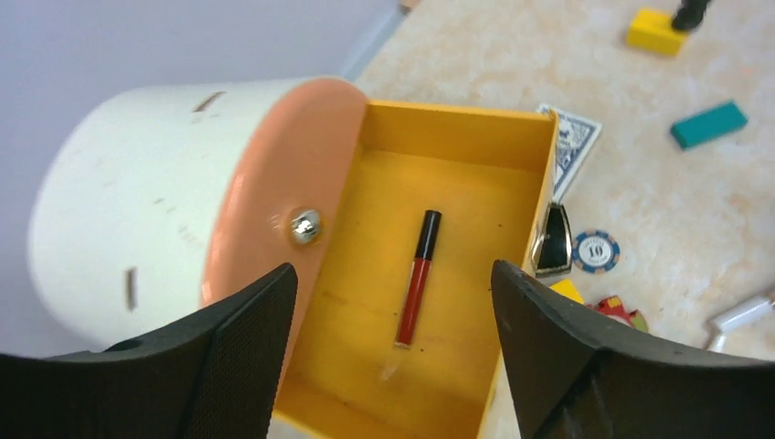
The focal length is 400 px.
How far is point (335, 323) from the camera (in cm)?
31.5
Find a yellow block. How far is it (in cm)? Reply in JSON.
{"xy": [652, 36], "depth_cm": 38.3}
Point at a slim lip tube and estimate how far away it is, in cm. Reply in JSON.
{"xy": [426, 242], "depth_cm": 30.2}
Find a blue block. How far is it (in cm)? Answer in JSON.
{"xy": [719, 121], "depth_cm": 34.6}
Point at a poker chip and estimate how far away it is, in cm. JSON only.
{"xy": [596, 251], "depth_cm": 35.5}
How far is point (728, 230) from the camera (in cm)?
32.8
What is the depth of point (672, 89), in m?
0.380
